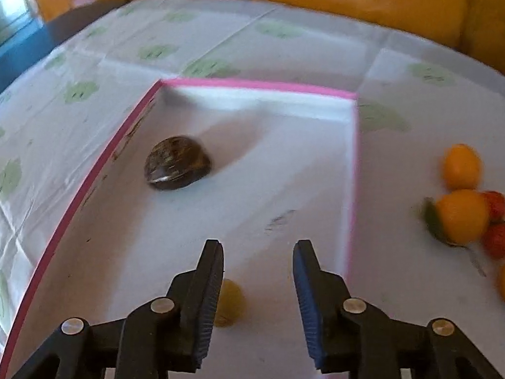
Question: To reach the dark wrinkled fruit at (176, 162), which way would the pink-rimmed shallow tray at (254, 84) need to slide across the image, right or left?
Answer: Left

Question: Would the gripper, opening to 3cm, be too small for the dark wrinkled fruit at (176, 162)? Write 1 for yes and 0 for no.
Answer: 1

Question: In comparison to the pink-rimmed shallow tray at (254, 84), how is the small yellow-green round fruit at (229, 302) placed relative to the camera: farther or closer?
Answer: Closer

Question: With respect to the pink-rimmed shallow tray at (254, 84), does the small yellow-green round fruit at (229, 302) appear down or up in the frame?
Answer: Down

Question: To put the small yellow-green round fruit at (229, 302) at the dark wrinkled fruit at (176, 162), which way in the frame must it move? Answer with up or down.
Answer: Up

